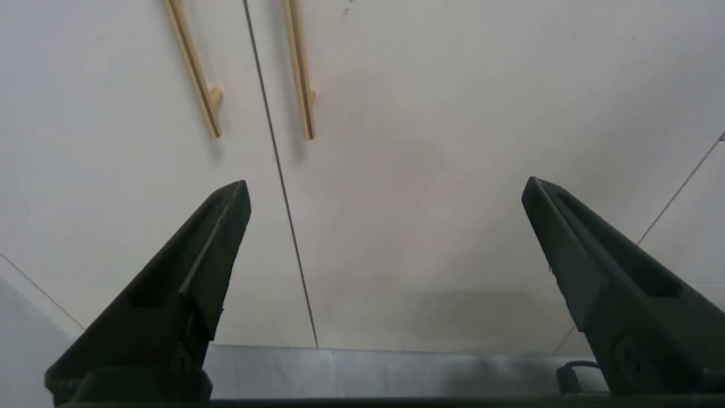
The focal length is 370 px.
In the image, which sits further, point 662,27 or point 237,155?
point 237,155

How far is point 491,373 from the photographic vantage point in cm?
72.6

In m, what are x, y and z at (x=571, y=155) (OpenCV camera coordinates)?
(0.193, -0.048, 0.337)

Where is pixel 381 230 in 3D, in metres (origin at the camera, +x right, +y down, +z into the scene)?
(0.021, 0.025, 0.418)

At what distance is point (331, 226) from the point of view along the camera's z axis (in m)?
0.414

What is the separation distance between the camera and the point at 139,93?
301 mm

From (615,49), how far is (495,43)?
9.0 cm

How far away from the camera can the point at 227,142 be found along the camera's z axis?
336 mm

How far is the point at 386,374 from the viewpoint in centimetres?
73.5

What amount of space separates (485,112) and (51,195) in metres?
0.451

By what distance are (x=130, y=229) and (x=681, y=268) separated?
0.676 m

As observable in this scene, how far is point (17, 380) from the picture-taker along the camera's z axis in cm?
55.2

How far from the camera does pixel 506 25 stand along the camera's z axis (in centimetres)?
25.6

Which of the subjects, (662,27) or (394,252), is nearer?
(662,27)

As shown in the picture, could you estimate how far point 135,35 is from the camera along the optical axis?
266 mm

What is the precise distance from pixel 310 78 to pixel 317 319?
0.395m

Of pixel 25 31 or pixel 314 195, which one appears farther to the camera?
pixel 314 195
